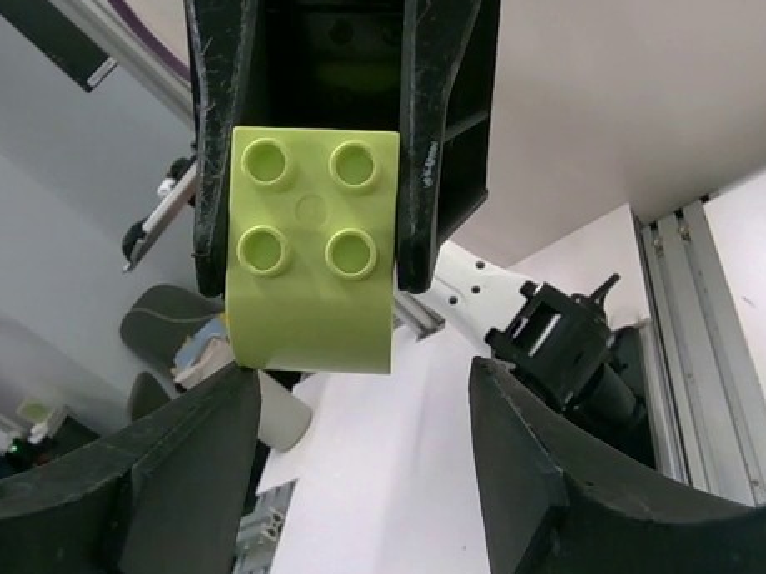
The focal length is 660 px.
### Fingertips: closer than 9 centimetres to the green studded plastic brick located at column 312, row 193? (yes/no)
yes

